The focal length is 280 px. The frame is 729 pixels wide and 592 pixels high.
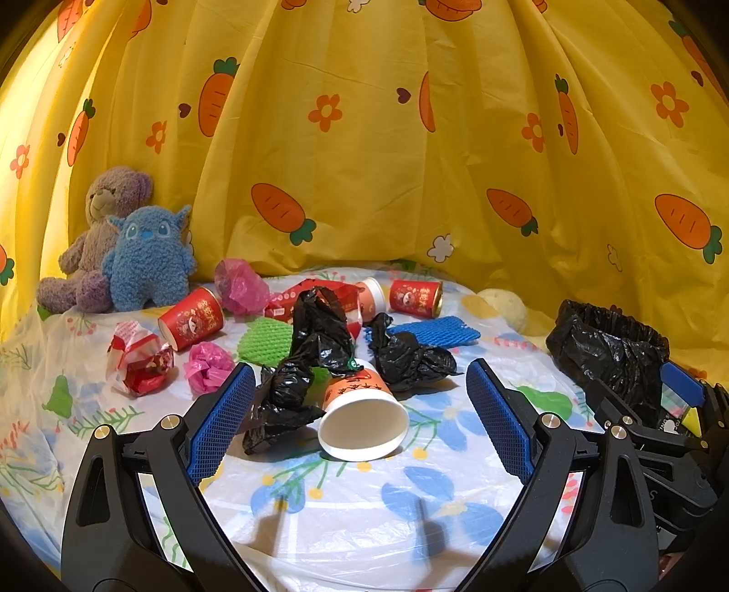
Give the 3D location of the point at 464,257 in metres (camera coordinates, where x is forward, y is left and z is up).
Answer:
(0.614, -0.241, 0.076)

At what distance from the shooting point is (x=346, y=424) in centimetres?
19.7

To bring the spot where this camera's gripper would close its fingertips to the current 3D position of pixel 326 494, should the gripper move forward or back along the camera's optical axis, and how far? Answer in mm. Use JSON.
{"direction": "forward", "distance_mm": 40}

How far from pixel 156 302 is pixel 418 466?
1.658ft

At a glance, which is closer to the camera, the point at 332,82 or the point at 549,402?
the point at 549,402

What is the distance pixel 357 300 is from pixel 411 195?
282 mm

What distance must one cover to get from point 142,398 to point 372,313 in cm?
34.2

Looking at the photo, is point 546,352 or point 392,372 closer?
point 392,372

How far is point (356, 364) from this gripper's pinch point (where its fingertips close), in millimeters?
119

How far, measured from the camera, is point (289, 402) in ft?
0.76

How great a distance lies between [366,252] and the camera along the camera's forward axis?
583 mm

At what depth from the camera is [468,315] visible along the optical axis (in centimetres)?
48.2

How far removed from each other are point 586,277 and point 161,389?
0.83 meters

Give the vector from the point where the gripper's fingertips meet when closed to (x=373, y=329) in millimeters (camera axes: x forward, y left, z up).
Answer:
(153, -13, -7)

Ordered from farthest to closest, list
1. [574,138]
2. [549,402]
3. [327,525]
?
[574,138] → [549,402] → [327,525]

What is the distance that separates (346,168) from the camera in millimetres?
498

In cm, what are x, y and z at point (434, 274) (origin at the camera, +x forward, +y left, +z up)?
(62.9, -17.3, 3.5)

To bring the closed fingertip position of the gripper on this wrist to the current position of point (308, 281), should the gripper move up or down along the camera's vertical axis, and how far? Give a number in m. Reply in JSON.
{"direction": "up", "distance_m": 0.047}

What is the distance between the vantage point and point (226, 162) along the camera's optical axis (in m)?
0.41

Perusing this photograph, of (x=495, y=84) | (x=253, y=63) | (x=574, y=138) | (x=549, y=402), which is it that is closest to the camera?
(x=549, y=402)

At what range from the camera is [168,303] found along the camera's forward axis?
0.43 metres

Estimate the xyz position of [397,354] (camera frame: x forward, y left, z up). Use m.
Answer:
(0.269, -0.036, -0.064)

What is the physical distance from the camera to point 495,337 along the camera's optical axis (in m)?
0.42

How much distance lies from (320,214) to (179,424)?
0.54 metres

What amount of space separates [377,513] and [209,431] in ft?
0.53

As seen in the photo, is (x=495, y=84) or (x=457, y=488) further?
(x=495, y=84)

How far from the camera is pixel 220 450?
7.5 centimetres
